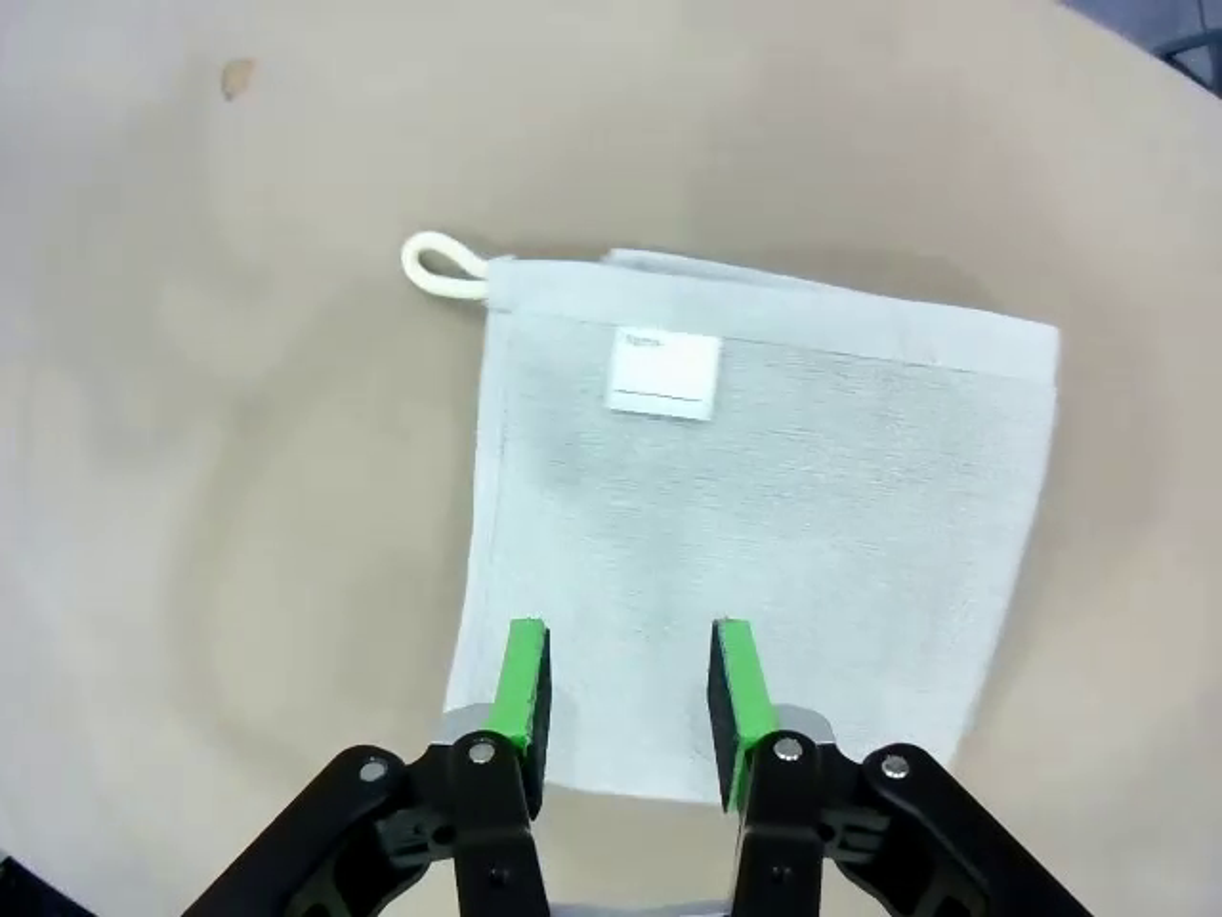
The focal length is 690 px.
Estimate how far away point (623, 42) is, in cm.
20.5
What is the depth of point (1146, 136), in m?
0.19
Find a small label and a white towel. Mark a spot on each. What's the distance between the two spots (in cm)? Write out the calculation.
Small label: at (663, 371), depth ≈ 21.0 cm
White towel: at (846, 507), depth ≈ 21.0 cm
Gap in the image plane ≈ 7.2 cm
Depth gap = 21.0 - 21.0 = 0.0 cm
Total distance = sqrt(gap in the image plane^2 + depth gap^2) = sqrt(7.2^2 + 0.0^2) = 7.2 cm
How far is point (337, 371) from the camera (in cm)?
23.2
